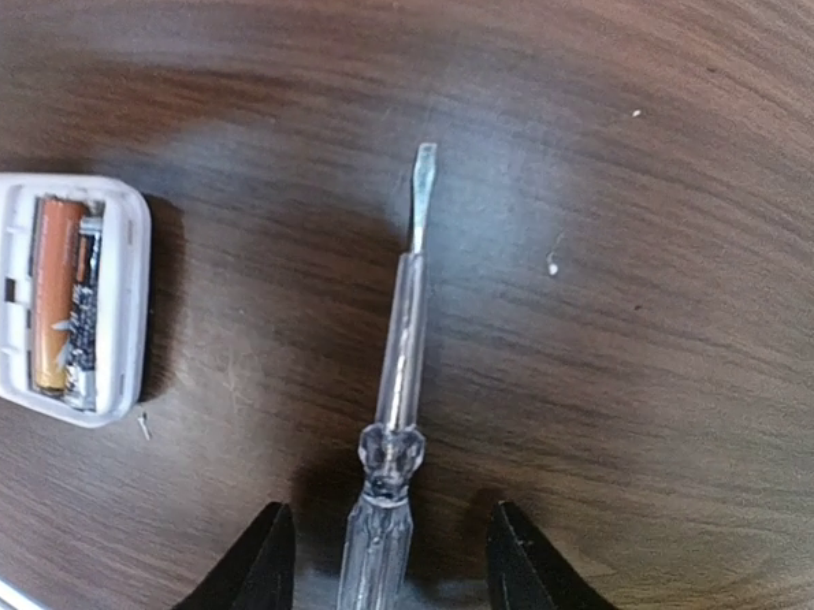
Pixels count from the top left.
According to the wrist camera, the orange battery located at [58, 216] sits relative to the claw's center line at 2.6 inches up.
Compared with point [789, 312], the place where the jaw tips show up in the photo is lower.
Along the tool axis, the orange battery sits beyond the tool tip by 0.7 inches.
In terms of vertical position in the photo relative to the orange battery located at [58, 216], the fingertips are further down.
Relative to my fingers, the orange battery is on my left.
